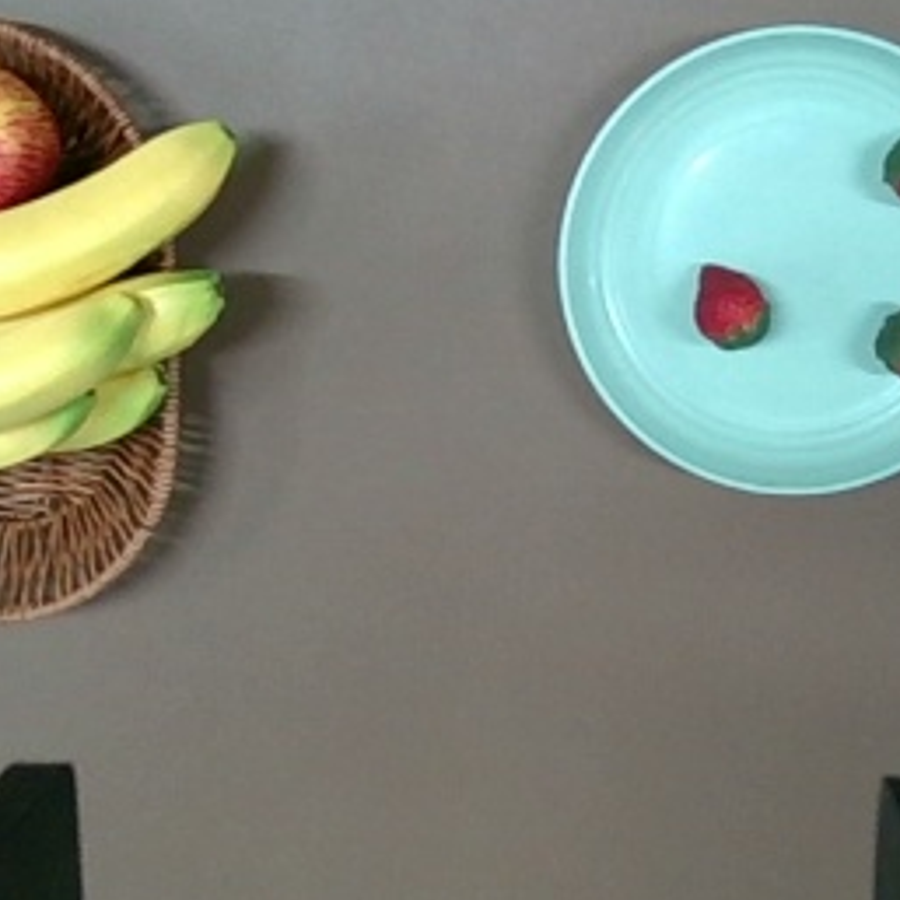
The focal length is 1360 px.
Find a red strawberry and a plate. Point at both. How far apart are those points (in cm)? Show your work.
Red strawberry: pixel (730, 306), depth ≈ 57.3 cm
Plate: pixel (744, 152), depth ≈ 58.6 cm
Difference across the image ≈ 6.7 cm
Depth difference = 58.6 - 57.3 = 1.3 cm
Total distance = √(difference across the image² + depth difference²) = √(6.7² + 1.3²) = 6.8 cm
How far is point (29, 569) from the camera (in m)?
0.643
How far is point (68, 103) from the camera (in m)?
0.595
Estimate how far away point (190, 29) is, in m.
0.608
